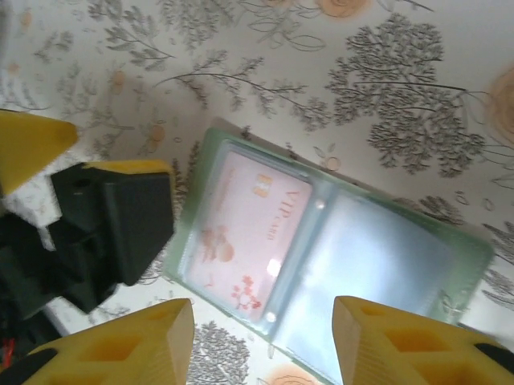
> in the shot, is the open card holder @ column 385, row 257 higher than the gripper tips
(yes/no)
Yes
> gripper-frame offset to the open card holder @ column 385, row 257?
6.2 centimetres to the right, 2.2 centimetres down, 5.6 centimetres forward
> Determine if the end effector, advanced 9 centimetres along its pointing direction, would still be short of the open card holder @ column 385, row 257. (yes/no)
No
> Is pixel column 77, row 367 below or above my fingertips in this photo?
Below
